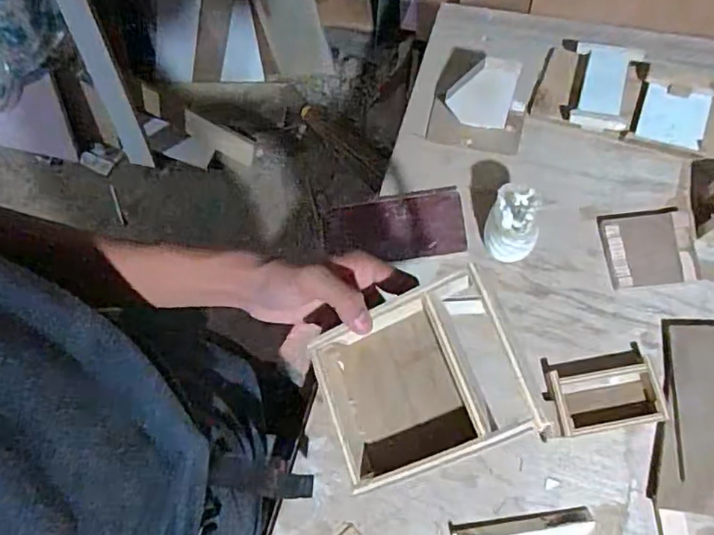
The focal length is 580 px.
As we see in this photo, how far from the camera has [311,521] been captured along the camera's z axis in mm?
697

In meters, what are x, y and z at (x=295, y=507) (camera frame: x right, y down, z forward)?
(-0.075, 0.293, 0.704)

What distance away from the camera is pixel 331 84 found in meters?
1.788

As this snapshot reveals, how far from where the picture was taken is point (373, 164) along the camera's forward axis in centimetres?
164.3

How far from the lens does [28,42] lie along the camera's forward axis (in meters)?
1.662

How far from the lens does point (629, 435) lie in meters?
0.674

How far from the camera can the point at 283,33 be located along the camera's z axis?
192.1cm

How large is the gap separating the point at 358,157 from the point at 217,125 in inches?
17.51

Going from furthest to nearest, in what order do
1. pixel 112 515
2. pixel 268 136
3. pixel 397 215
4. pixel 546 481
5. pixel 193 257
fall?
pixel 268 136 > pixel 397 215 > pixel 546 481 > pixel 193 257 > pixel 112 515

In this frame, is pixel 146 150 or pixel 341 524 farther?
pixel 146 150

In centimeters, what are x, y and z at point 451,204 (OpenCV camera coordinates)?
(12.8, -8.6, 78.5)

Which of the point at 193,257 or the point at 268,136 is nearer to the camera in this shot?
the point at 193,257

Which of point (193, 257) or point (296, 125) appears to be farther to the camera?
point (296, 125)

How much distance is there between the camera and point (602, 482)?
668 mm

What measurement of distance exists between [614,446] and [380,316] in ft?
1.370

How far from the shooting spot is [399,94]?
5.488 ft

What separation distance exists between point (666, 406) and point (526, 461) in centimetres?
17.0

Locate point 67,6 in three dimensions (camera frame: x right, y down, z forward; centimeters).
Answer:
(-78.1, -70.4, 156.0)

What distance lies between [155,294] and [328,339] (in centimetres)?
14.4

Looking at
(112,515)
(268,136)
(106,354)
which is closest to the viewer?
(112,515)

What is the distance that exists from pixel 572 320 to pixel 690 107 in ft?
1.060

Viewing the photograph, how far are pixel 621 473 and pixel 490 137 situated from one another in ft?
1.518

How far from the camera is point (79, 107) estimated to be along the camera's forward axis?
178.0 cm
